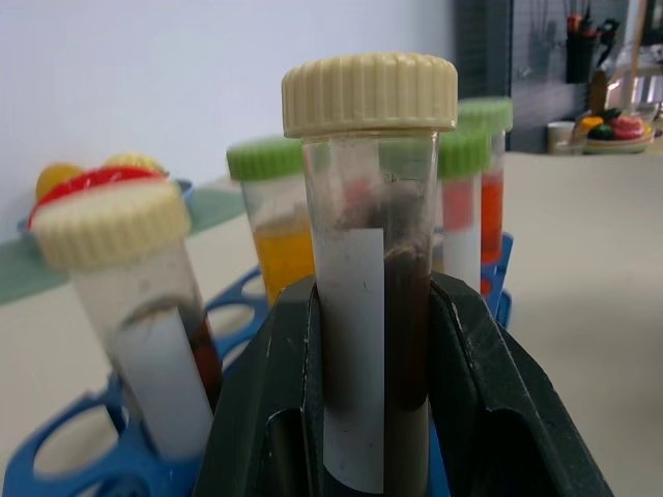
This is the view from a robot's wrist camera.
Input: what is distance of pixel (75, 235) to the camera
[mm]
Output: 97 millimetres
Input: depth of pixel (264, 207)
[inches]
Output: 6.2 inches
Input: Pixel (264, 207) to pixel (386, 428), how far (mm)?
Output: 99 millimetres
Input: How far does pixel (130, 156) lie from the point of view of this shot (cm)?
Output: 54.2 centimetres
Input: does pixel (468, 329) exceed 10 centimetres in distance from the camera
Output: Nope
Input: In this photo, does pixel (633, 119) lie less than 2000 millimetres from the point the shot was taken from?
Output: Yep
